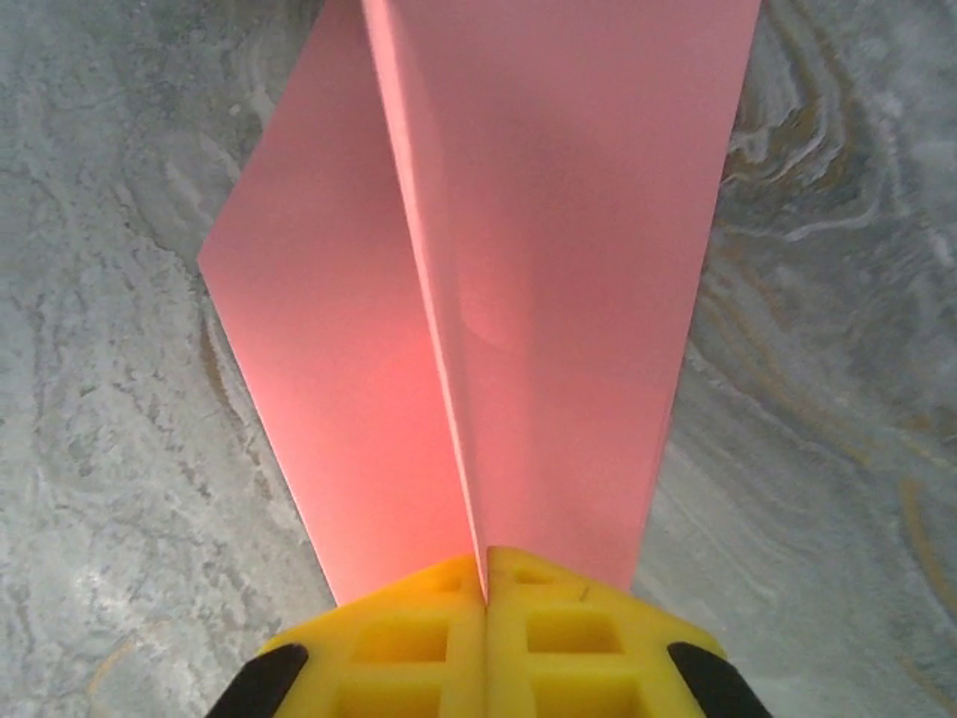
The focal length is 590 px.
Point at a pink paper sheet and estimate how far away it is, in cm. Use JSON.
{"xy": [557, 135], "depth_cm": 12.4}
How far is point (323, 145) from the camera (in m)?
0.126
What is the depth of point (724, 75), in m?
0.127
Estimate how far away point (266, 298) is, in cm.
11.7
